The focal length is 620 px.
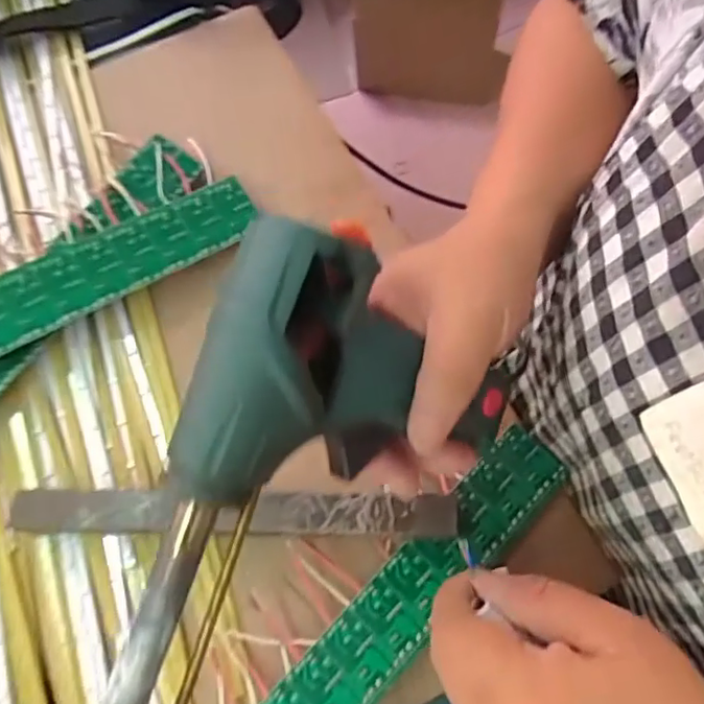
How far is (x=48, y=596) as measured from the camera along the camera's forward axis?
1.026 feet

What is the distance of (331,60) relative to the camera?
1.281m

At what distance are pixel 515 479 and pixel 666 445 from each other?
101 mm

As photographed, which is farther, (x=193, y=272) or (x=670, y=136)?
(x=193, y=272)

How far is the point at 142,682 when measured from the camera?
175 mm

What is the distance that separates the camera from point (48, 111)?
1.368 ft

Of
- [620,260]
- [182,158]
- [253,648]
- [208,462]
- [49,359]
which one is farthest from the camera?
[182,158]

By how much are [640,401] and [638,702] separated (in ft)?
0.334

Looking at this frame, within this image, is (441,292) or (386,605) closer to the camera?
(441,292)

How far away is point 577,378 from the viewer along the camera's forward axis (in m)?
0.252

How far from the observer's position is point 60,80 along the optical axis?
42.8cm

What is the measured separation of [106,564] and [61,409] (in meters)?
0.090

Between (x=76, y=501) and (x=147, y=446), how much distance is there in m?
0.043

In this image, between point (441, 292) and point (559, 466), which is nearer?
point (441, 292)

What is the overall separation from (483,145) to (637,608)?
3.690 feet

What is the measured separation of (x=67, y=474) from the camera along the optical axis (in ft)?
1.102

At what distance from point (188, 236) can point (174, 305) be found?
41 millimetres

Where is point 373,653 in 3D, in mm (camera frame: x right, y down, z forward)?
(10, 140, 280)

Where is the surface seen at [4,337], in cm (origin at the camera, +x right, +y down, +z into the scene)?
(-18.2, -0.7, 34.0)

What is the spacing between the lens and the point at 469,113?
130.6cm

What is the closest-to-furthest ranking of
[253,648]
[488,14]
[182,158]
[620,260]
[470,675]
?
[470,675], [620,260], [253,648], [182,158], [488,14]

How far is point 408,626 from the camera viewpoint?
0.283 m

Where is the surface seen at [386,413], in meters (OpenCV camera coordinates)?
(0.013, 0.023, 0.223)
